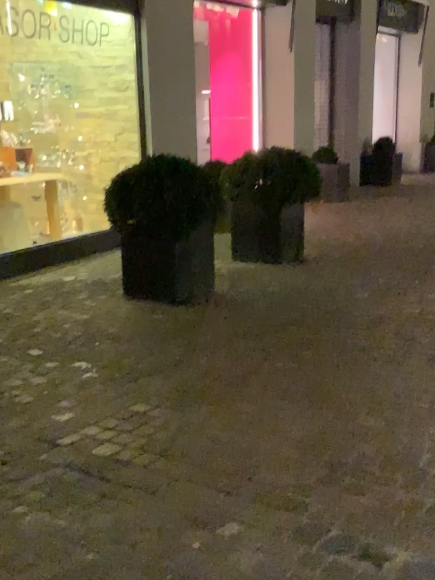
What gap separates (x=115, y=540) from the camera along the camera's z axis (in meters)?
2.72

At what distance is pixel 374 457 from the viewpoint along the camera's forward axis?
3.30m

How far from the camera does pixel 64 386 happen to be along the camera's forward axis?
4343 mm

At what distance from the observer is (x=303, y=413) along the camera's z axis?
3.82 metres

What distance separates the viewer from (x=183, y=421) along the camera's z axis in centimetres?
379

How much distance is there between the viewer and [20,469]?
10.9ft
